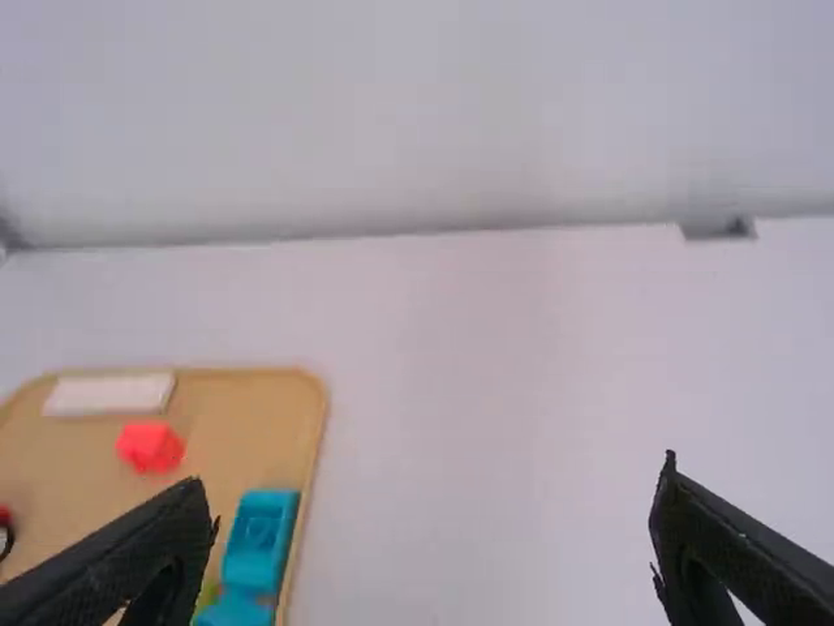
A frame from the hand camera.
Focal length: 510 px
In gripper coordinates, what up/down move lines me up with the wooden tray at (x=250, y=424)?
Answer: The TCP, moving up or down in the gripper's own frame to center on the wooden tray at (x=250, y=424), needs to go 170 mm down.
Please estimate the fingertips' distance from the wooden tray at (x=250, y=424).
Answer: The fingertips are 324 mm from the wooden tray at (x=250, y=424).
